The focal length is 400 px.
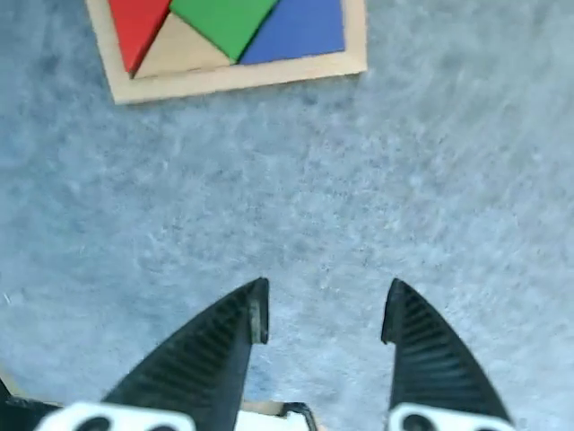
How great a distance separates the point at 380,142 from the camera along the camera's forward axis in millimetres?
202

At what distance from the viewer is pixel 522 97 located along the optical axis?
191 mm

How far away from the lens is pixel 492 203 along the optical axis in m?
0.210

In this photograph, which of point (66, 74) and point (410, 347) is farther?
point (66, 74)

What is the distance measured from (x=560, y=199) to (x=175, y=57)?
202mm

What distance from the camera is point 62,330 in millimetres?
253

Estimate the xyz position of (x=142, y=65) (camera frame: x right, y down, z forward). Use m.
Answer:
(-0.071, -0.069, 0.186)

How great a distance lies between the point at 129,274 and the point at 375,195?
148mm

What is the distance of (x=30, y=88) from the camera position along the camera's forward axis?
20.0cm

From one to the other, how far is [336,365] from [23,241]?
0.198 m

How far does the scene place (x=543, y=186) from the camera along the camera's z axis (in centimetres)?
20.6

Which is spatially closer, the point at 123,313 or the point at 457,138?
the point at 457,138

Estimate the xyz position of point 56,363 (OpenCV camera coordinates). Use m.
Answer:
(-0.156, 0.096, 0.263)

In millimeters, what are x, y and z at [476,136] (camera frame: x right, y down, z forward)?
(88, -39, 198)

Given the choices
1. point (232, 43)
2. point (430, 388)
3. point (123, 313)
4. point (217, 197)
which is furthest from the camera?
point (123, 313)

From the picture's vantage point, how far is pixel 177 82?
189 mm

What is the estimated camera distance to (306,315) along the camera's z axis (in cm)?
24.1

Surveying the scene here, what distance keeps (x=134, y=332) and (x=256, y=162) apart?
13.5 cm

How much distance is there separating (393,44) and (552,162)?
0.325ft

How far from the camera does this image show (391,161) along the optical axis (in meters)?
0.205

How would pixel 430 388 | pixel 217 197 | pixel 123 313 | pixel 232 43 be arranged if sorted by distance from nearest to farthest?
pixel 430 388, pixel 232 43, pixel 217 197, pixel 123 313

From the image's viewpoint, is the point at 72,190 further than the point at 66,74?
Yes
